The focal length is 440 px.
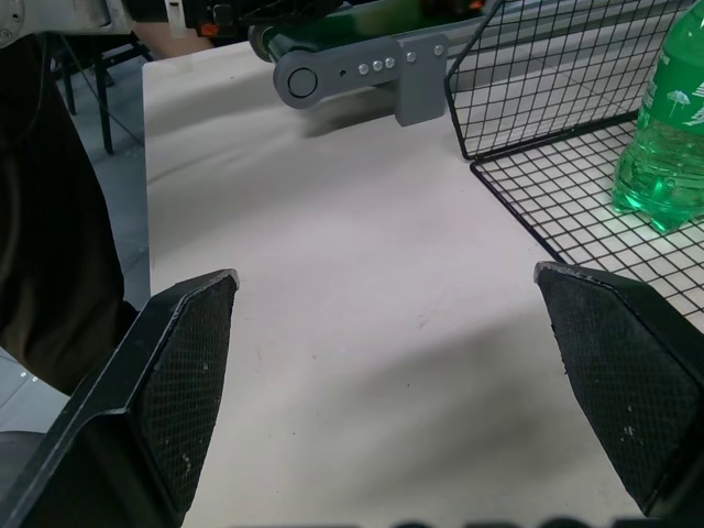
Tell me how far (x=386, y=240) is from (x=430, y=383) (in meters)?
0.10

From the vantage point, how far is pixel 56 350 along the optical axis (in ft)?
2.39

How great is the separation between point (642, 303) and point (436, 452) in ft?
0.43

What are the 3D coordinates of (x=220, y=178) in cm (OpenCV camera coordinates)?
(-9.7, -6.5, 33.4)

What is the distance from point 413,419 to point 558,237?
0.15 metres

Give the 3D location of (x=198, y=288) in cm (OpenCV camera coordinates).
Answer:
(-2.7, 0.5, 8.0)

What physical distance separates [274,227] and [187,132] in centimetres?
16.8

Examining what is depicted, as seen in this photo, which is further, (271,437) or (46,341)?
(46,341)

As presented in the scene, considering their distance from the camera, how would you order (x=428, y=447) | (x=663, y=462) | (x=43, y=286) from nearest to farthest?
(x=663, y=462) → (x=428, y=447) → (x=43, y=286)

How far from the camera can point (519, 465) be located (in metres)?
0.17

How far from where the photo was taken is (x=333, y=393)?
0.20 m

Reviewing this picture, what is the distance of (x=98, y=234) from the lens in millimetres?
712

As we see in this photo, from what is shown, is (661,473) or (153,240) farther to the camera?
(153,240)

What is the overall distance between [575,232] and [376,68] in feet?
0.58

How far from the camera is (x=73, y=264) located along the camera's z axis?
0.69 meters

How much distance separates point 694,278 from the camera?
0.23m

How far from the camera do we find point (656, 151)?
232 millimetres

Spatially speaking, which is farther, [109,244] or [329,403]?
[109,244]

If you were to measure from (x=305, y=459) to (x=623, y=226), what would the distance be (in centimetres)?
23.3

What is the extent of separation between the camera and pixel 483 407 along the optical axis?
0.19 meters

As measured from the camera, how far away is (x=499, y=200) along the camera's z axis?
0.949ft

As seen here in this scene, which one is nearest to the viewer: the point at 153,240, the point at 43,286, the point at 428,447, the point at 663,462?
the point at 663,462

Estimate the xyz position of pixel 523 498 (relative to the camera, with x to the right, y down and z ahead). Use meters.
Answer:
(0.068, 0.090, 0.164)
